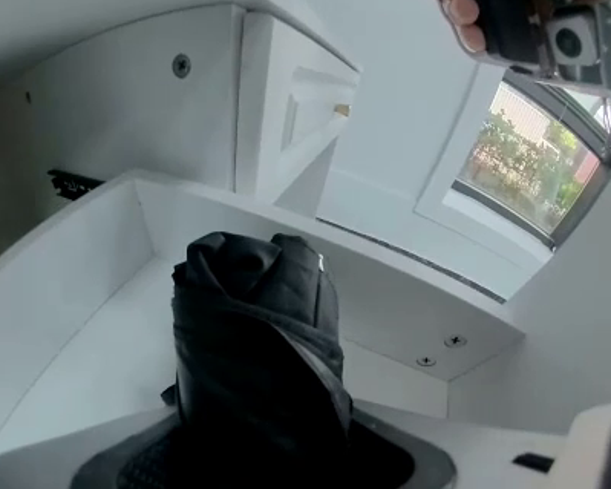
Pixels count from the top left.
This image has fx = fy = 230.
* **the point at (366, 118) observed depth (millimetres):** 872
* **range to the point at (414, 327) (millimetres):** 140
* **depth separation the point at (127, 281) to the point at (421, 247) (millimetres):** 986
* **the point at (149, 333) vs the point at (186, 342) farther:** point at (149, 333)
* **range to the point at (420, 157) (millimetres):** 912
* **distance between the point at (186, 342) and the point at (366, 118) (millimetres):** 998
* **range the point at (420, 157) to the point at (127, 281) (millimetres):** 1045
